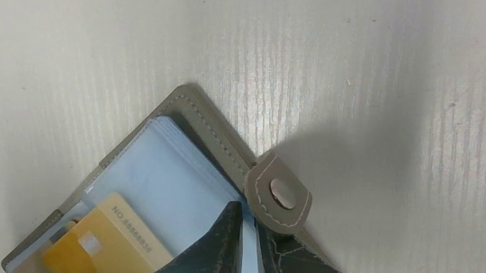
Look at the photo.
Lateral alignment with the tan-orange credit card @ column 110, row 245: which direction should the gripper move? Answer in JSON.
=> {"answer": "left"}
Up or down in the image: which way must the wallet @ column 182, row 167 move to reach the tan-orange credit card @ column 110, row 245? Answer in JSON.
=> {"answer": "down"}
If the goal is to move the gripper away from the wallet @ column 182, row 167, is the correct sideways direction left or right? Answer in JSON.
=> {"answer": "right"}
